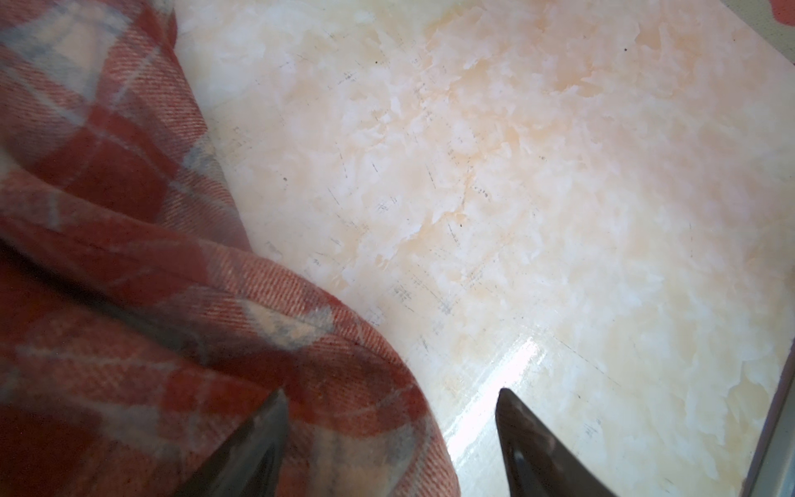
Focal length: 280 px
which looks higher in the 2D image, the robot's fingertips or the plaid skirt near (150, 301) the plaid skirt near (150, 301)
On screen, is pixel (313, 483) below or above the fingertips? below
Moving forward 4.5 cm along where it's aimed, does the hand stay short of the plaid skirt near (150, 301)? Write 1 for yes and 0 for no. 0
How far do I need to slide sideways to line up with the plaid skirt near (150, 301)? left 9.2 cm
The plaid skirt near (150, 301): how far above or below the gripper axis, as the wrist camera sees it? up 2.2 cm
